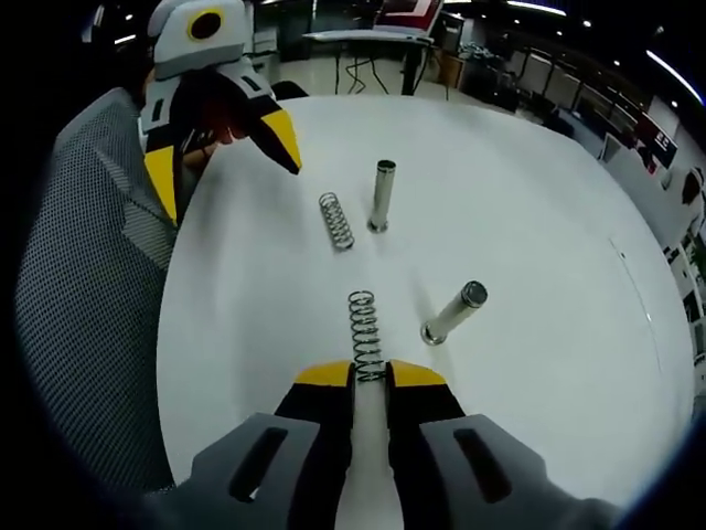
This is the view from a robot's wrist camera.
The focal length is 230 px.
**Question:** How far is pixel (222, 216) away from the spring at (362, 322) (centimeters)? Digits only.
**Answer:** 15.7

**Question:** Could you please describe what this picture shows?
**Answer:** Two robot grippers with black and yellow fingers are at a white table holding coiled springs and metal pins, with an office-like room in the background.

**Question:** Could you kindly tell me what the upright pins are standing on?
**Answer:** The white table

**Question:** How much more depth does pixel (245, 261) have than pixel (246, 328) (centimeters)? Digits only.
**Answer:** 2.9

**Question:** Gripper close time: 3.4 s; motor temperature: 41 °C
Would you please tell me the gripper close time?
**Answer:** 3.4 s

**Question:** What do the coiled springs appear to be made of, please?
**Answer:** Metal

